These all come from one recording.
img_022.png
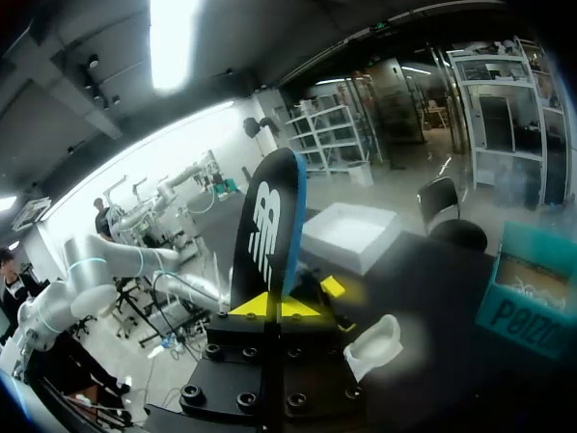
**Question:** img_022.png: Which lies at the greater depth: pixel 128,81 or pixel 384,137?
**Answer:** pixel 384,137

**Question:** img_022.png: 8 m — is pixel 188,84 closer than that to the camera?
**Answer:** yes

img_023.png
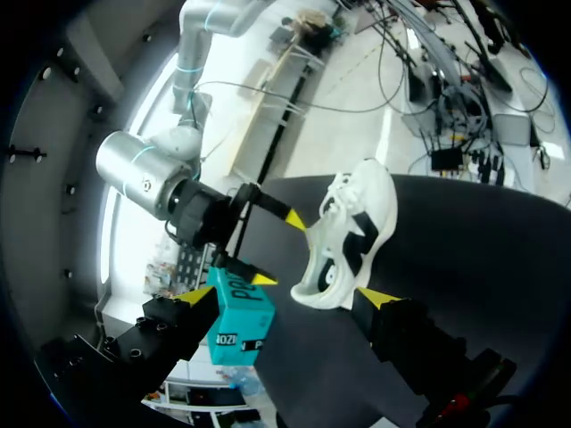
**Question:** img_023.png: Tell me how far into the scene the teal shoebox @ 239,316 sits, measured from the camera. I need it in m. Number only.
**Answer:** 0.47

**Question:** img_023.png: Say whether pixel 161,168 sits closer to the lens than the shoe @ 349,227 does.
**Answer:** yes

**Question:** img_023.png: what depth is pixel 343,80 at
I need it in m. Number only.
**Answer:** 1.99

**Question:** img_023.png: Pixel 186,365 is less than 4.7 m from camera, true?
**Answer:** yes

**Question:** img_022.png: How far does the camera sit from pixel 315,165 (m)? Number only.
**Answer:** 4.98

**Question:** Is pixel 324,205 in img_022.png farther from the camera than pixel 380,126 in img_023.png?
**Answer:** yes

